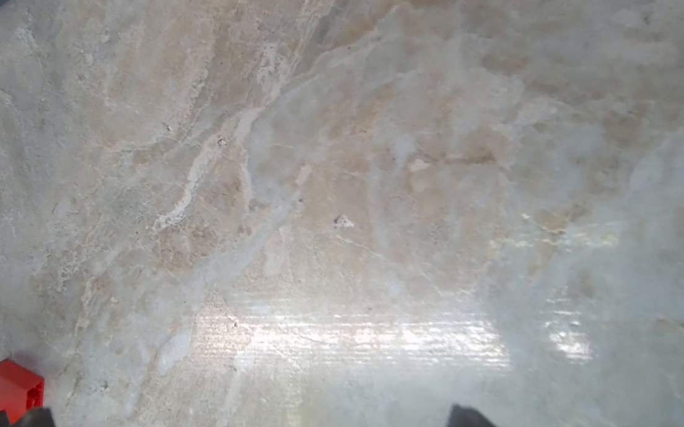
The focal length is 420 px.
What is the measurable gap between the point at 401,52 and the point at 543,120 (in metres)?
0.063

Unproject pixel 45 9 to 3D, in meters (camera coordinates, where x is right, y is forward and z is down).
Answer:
(-0.178, 0.216, -0.116)

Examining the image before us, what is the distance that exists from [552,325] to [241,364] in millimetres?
152

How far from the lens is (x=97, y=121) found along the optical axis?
223 mm

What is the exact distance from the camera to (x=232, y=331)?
0.761 feet

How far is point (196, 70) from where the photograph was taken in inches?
8.22

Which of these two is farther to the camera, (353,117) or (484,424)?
(353,117)

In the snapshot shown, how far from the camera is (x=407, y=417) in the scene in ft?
0.731

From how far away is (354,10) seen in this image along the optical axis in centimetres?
19.3

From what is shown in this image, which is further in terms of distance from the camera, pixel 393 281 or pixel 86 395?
pixel 86 395

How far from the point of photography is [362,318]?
0.714ft

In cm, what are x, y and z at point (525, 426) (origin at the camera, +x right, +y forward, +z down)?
(7.9, 21.4, 8.9)

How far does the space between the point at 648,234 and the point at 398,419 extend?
0.131 m

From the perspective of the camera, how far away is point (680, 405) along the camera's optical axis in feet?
0.663

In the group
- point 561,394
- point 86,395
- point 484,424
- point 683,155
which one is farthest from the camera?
point 86,395

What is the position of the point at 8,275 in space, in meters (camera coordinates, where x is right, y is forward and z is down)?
(-0.235, 0.255, 0.042)

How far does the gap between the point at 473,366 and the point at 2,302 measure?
11.97 inches

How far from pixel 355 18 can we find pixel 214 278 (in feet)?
0.478

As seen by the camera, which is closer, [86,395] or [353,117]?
[353,117]

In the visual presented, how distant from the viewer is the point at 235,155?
213mm

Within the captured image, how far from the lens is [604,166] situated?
190 millimetres

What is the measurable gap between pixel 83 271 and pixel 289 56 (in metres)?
0.182

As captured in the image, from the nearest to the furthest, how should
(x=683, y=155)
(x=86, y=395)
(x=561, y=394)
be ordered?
1. (x=683, y=155)
2. (x=561, y=394)
3. (x=86, y=395)
